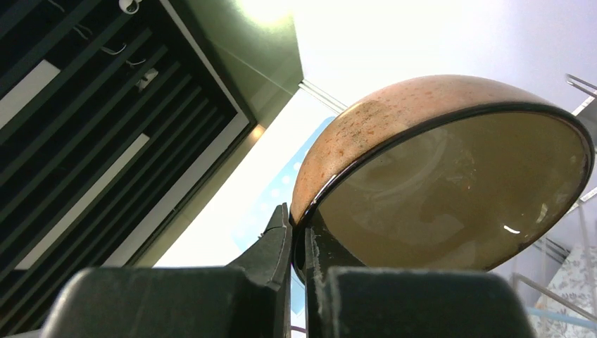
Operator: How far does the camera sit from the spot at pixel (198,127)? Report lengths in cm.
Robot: 230.6 cm
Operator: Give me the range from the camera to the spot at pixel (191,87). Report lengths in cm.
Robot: 208.0 cm
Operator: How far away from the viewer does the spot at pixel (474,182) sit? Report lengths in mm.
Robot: 172 mm
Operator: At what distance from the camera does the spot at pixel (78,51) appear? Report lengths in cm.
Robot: 142.3 cm
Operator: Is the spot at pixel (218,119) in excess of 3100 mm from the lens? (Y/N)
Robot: N
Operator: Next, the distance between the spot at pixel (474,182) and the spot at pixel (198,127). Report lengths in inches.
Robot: 91.9 in
